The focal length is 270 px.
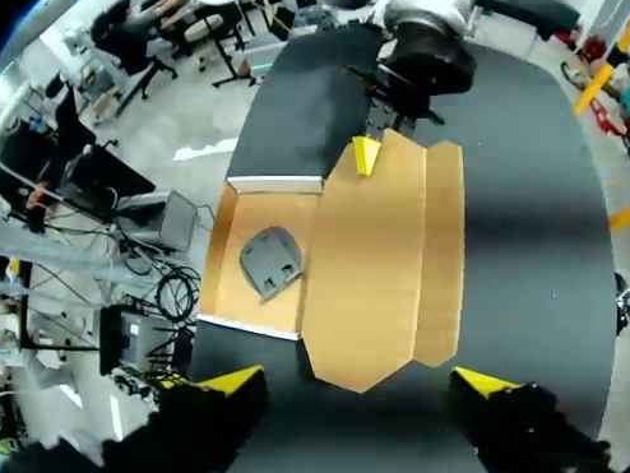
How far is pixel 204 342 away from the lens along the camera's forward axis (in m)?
0.350

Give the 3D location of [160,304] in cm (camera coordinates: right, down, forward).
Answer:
(-75.3, 29.1, 109.7)

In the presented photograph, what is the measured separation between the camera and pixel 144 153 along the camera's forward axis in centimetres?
169.4

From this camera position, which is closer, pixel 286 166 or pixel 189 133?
pixel 286 166

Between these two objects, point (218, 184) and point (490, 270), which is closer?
point (490, 270)

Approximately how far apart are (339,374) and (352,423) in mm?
113

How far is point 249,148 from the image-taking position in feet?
1.440

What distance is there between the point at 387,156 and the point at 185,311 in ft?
3.662

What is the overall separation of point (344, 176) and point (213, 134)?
1527mm

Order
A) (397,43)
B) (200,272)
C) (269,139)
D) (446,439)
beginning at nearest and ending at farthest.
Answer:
(397,43) < (446,439) < (269,139) < (200,272)

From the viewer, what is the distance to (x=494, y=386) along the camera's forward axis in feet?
0.206

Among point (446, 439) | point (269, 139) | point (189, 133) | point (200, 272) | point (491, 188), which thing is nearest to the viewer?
point (446, 439)

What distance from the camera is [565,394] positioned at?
210 mm

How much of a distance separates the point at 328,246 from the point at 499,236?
0.242m

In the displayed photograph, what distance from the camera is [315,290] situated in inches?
11.42

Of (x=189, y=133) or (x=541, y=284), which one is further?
(x=189, y=133)

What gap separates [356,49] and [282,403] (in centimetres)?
67.7

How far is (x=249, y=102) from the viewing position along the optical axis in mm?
1568

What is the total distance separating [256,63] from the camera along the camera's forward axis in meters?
1.427

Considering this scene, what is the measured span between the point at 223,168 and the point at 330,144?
3.799ft

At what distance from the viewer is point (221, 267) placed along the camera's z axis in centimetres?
37.5

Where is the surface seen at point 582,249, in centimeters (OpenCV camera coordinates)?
(42.8, 0.3, 27.1)

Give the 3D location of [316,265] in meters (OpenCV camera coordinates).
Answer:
(0.002, 0.033, 0.300)
